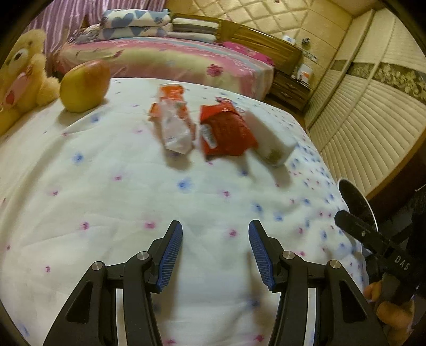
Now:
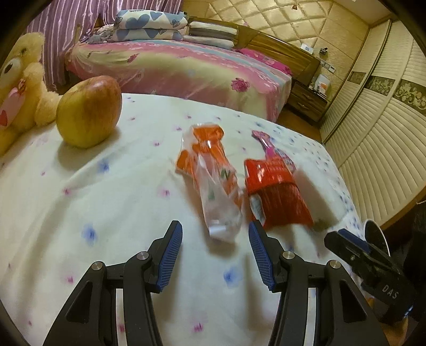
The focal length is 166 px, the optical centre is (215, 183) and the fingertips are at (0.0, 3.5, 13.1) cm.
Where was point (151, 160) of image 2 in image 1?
[130, 115]
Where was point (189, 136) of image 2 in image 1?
[158, 94]
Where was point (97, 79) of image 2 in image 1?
[92, 61]
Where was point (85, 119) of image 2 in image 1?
[84, 86]
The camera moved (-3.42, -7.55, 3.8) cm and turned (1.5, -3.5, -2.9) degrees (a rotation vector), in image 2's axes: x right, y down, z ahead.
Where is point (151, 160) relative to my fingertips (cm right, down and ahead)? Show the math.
Match in image 1: (130, 115)
Lens distortion: too large to triangulate
Depth ~ 17.5 cm
Right of the camera ~ -7.2 cm
Down from the camera ~ -2.5 cm
Offset = (right, down, depth) - fingertips = (-7.2, -2.5, 17.5) - (0.0, 3.5, 13.1) = (-7.2, -6.0, 4.4) cm
If I closed now, would that point be between the fingertips? no
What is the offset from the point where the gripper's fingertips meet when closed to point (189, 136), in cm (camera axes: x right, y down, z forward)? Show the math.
Match in image 1: (158, 94)
Lens distortion: too large to triangulate
Depth ~ 15.9 cm
Right of the camera = (x - centre x) * depth / focal length = (189 - 215) * 15.9 / 166 = -2.5 cm
Down from the camera = (y - centre y) * depth / focal length = (136 - 183) * 15.9 / 166 = -4.5 cm
Offset = (right, down, depth) - fingertips = (-2.5, -4.5, 15.9) - (0.0, 3.5, 13.1) = (-2.5, -8.0, 2.8) cm
If I closed now, would that point be between the fingertips? no
